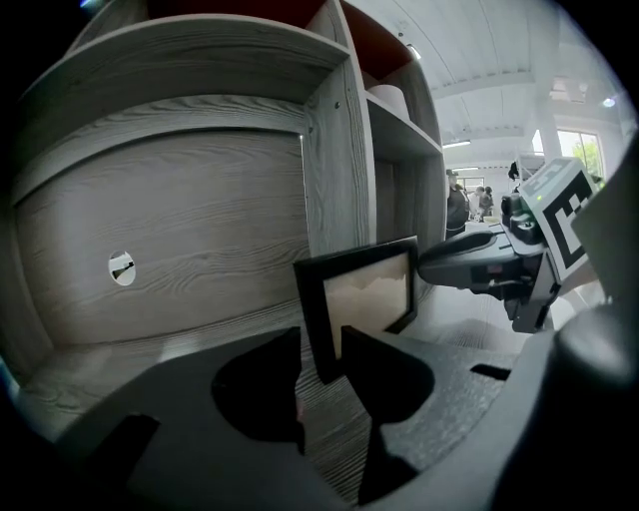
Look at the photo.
**Calculate the distance from the surface at (x=332, y=292) to the surface at (x=390, y=186). Answer in a sentence.**
They're about 0.350 m apart.

**Calculate the distance from the surface at (x=302, y=146) to the surface at (x=349, y=237). Answer in a sentence.**
They're about 0.176 m apart.

**Calculate the distance from the surface at (x=365, y=201) to the surface at (x=338, y=316). Answer in a sentence.**
They're about 0.109 m apart.

**From where this photo was taken, how far away is the surface at (x=390, y=186)? Tell me briefly.**
Close to 0.347 m.

**Could you check which is nearer to the camera, the surface at (x=349, y=237) or the surface at (x=350, y=275)? Answer in a sentence.**
The surface at (x=350, y=275) is closer to the camera.

